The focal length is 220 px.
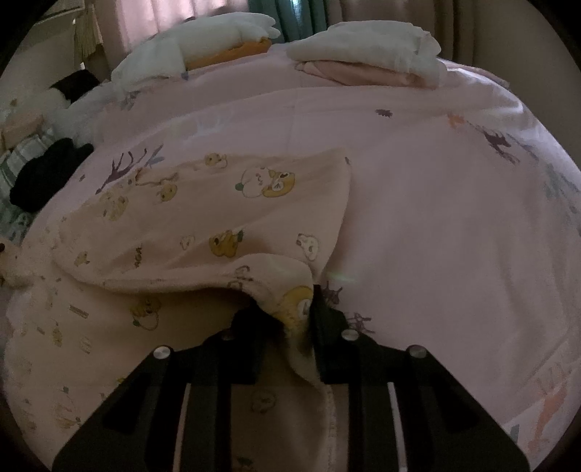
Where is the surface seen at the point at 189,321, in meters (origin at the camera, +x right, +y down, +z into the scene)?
(-0.053, 0.045, 0.099)

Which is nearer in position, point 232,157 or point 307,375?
point 307,375

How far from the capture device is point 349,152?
185 millimetres

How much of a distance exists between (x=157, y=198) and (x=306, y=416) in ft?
0.668

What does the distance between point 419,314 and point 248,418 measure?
0.090 meters

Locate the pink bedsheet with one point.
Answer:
(436, 218)

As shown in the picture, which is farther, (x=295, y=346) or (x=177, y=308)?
(x=177, y=308)

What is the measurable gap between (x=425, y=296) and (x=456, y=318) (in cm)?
2.2

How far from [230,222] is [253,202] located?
22 mm

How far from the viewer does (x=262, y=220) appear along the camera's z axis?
0.123 m

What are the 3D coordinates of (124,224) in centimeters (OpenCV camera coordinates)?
(-15.7, -1.0, 16.4)

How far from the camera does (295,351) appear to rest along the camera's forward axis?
82 millimetres

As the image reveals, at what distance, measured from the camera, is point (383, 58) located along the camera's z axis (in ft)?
0.779

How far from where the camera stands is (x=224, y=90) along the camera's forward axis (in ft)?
1.175

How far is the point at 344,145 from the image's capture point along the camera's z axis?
19.5 centimetres

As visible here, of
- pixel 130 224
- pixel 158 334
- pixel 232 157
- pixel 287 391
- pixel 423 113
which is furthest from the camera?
pixel 423 113

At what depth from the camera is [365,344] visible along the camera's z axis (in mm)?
68

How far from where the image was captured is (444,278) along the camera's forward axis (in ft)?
0.320
